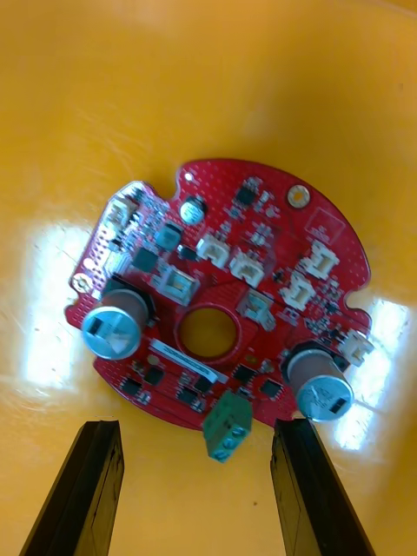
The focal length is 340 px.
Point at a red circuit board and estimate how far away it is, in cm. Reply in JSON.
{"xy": [287, 236], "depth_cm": 9.9}
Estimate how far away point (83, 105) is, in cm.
10.3
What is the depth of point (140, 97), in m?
0.10
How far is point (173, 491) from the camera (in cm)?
12.7
